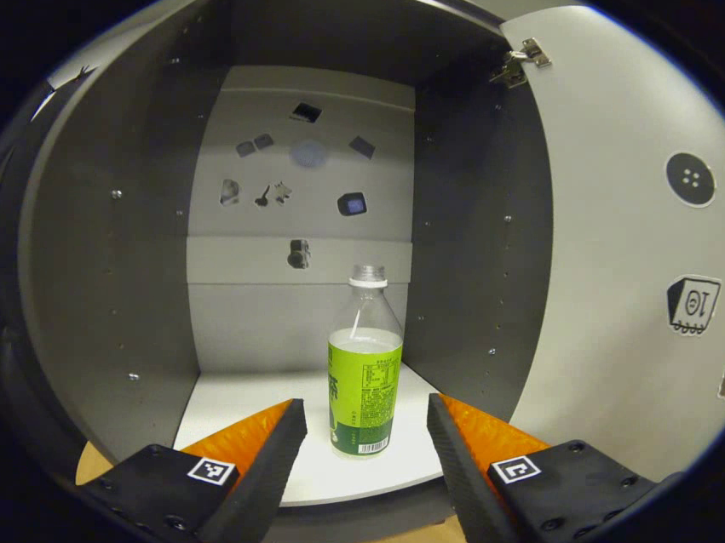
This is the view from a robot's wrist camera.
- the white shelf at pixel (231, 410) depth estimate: 27.2 centimeters
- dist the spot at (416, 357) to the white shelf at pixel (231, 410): 30.1 centimeters
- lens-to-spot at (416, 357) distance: 42.7 centimeters
